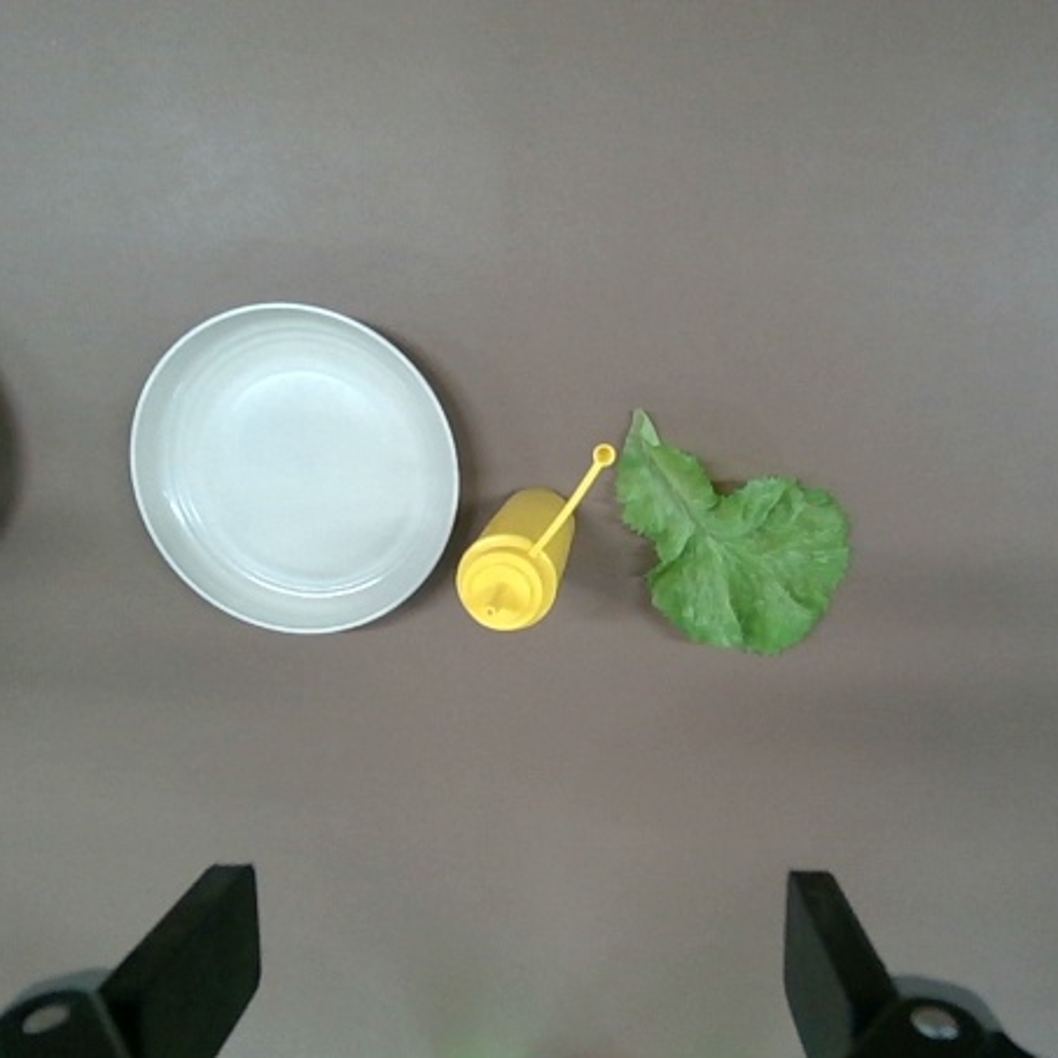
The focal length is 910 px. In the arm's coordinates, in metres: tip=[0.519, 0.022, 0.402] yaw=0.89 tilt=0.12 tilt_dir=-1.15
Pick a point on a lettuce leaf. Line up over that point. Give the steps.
Lettuce leaf: pixel (753, 559)
Going straight down, the gripper lands at: (600, 515)
Gap right in the picture ≈ 0.091 m
Gap up in the picture ≈ -0.024 m
Picture right, in the arm's axes = (cos(yaw), sin(yaw)) = (cos(0.89), sin(0.89)) = (0.629, 0.777)
Picture up, in the arm's axes = (-sin(yaw), cos(yaw)) = (-0.777, 0.629)
Move = gap right * picture right + gap up * picture up = 0.091 * (0.629, 0.777) + (-0.024) * (-0.777, 0.629) = (0.076, 0.056) m
Target = tip + move = (0.519, 0.022) + (0.076, 0.056) = (0.595, 0.078) m
Distance to move = sqrt(0.076^2 + 0.056^2) = 0.094 m
Lined up to begin with (within 0.02 m)? 0.094 >= 0.02, so no
